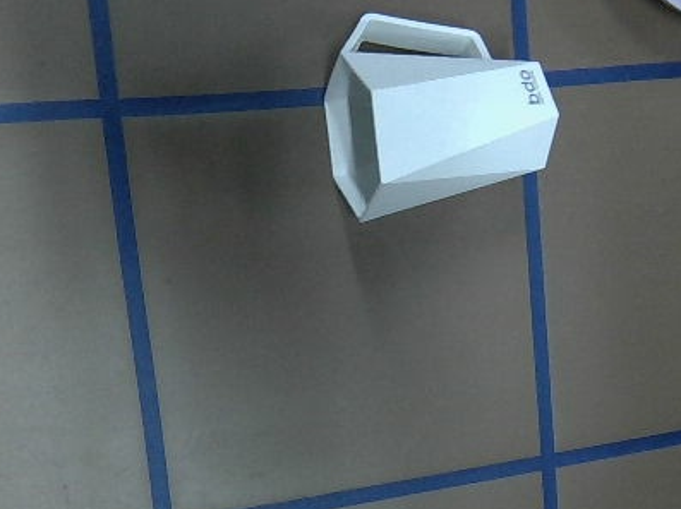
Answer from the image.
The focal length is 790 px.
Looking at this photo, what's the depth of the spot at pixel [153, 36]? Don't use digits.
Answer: Forty-three centimetres.
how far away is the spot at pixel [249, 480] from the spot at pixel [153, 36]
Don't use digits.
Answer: Twenty-five centimetres.
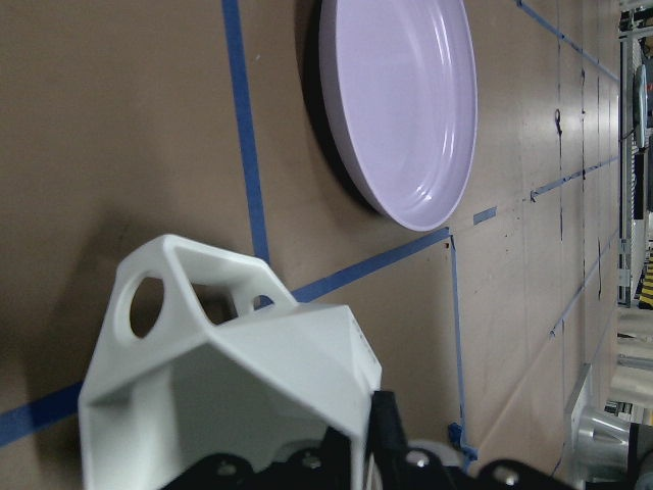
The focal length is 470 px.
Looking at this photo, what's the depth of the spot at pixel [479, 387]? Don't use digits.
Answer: Forty-nine centimetres.
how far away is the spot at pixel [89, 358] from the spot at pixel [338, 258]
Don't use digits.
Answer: Fifteen centimetres.
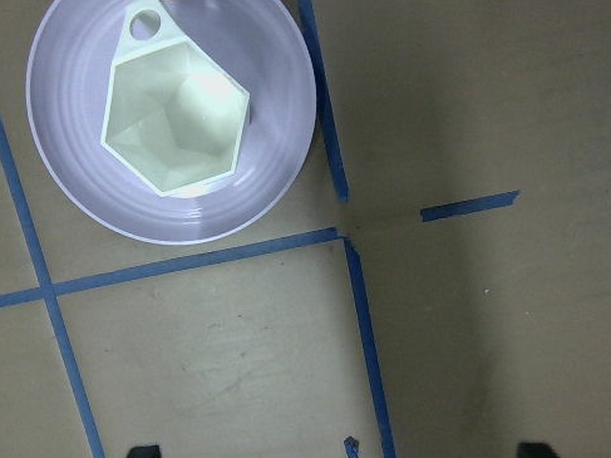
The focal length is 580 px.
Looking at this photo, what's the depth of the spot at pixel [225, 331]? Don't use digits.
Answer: Forty-six centimetres.
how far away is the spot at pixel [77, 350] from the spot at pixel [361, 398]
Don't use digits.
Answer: Twenty-three centimetres.
